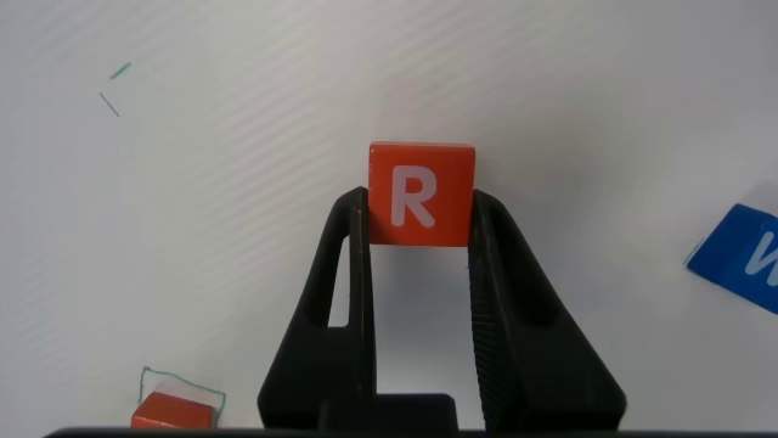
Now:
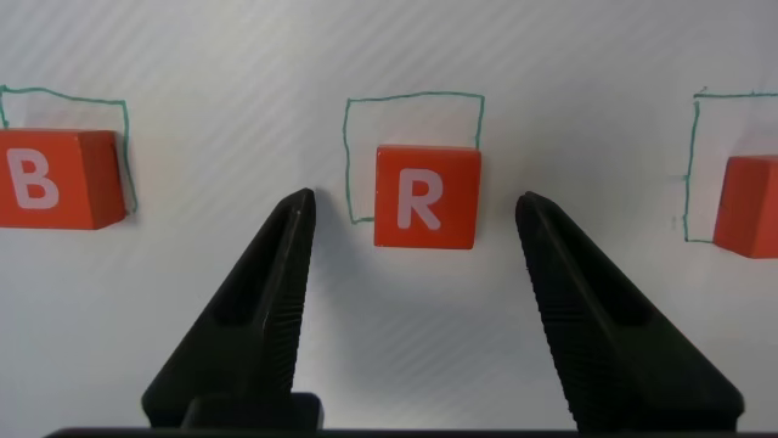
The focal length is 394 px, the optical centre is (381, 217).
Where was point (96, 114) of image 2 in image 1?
[204, 396]
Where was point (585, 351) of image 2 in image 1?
on the gripper
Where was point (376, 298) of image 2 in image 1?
out of view
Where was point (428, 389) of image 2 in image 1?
out of view
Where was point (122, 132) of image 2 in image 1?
[219, 409]
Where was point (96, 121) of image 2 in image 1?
[203, 399]
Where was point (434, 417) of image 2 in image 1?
out of view
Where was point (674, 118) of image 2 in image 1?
out of view
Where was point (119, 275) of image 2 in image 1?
out of view
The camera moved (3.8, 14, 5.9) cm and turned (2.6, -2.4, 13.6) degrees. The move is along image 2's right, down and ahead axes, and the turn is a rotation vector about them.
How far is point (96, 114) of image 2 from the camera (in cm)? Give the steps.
Match in image 1: (204, 396)
Lens distortion: small
Corrected for the turn = (204, 396) rotated by (-2.6, 2.4, -13.6) degrees = (269, 450)
Shift in y = 450 - 114 = 336 px
Pixels from centre = 450 - 217 = 233 px
Depth = (focal length * move down - pixels from centre * move ahead) / shift = (394 * 14 - 233 * 5.9) / 336 = (5516 - 1374.7) / 336 = 4141.3 / 336 = 12.3 cm
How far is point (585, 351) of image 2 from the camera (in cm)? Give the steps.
Match in image 1: it moves with the camera, so can't triangulate
Estimated depth ≈ 8.1 cm
